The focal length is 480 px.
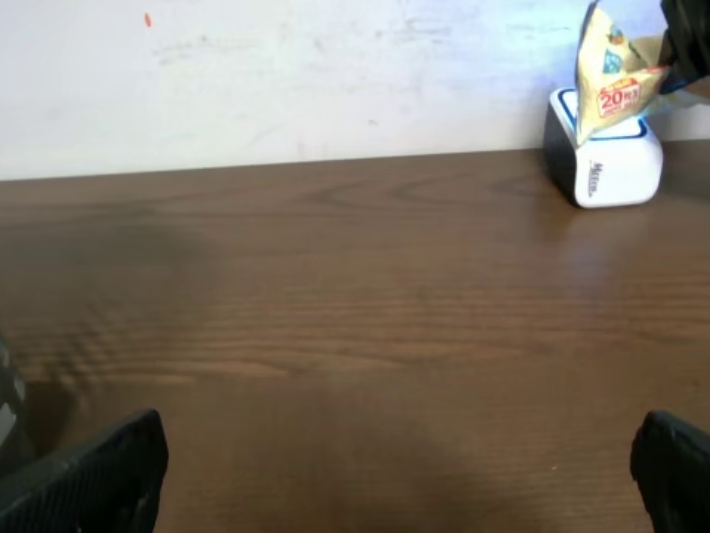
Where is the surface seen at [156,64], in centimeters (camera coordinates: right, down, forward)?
(-21.2, -21.7, 53.2)

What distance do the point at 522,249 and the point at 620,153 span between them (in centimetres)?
13.6

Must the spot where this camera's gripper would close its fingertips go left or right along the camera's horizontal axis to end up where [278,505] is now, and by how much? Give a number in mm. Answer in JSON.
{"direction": "left", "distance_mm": 45}

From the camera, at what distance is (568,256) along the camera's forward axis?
1.309 feet

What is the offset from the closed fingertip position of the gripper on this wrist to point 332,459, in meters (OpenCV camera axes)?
(-0.019, 0.072, 0.169)

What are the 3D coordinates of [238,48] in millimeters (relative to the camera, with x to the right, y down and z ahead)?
(-123, -233, 524)

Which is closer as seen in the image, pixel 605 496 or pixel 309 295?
pixel 605 496

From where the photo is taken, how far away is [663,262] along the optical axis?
38.1 centimetres

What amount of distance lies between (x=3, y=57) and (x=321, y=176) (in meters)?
0.346

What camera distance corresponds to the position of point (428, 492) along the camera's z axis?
24.3cm

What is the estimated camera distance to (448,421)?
0.908 ft

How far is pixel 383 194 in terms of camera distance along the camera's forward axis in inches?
20.22

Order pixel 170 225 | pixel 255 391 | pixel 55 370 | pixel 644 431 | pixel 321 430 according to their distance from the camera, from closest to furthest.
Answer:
pixel 644 431 → pixel 321 430 → pixel 255 391 → pixel 55 370 → pixel 170 225

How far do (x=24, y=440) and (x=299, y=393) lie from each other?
5.56 inches

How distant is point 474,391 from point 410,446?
0.181 ft

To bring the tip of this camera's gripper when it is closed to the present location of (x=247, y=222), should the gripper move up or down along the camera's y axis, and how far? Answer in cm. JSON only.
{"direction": "up", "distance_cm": 7.7}

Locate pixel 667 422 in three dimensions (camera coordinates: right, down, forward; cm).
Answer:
(5.7, 2.8, 8.2)

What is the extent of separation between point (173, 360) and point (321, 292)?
0.382 ft

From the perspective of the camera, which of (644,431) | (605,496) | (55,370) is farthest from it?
(55,370)

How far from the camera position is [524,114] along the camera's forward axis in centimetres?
56.8

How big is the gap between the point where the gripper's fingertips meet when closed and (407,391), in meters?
0.208

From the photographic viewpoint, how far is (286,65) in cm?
53.4

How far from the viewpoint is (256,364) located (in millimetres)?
327

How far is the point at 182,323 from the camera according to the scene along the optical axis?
0.367m

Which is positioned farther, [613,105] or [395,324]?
[613,105]

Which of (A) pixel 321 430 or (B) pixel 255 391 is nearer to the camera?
(A) pixel 321 430

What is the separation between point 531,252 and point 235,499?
0.974 ft
